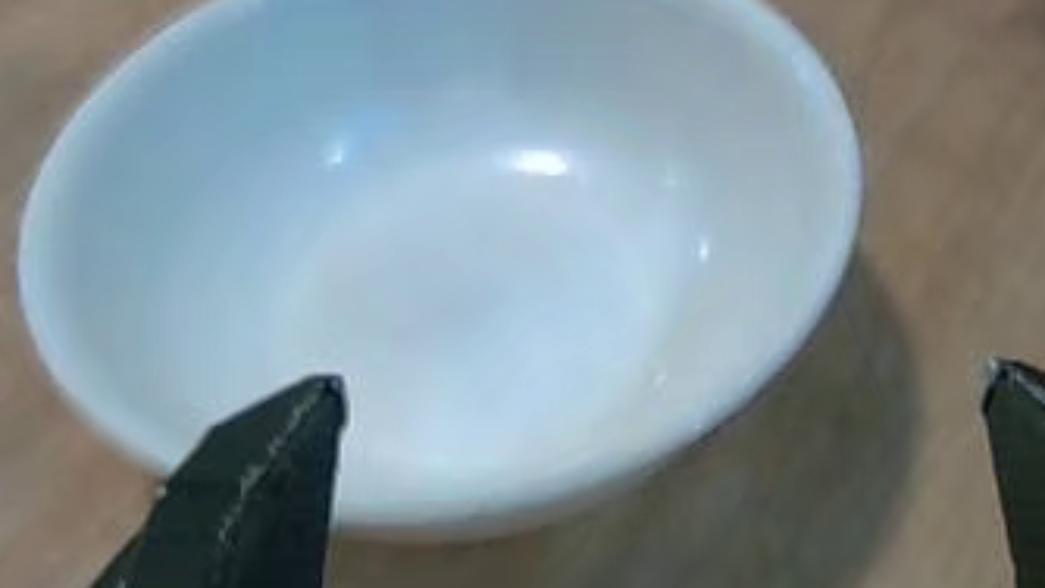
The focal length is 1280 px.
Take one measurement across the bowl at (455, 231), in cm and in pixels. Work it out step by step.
Actual size ~ 15.0 cm
Edge pixels: (20, 231), (855, 231)
Size in the image = 855 - 20 = 835 px
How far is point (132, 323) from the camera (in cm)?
23.1
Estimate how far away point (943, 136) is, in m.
0.30
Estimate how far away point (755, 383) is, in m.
0.20
